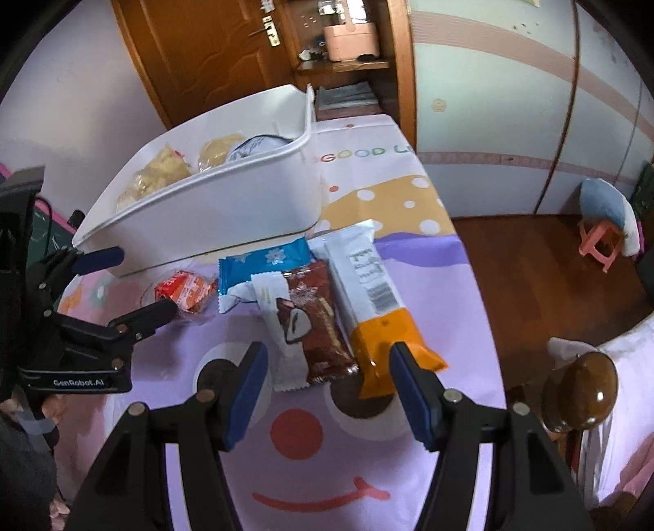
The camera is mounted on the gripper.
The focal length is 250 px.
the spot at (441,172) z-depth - 83.1 centimetres
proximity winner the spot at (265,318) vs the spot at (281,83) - the spot at (265,318)
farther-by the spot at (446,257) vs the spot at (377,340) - 4.3 centimetres
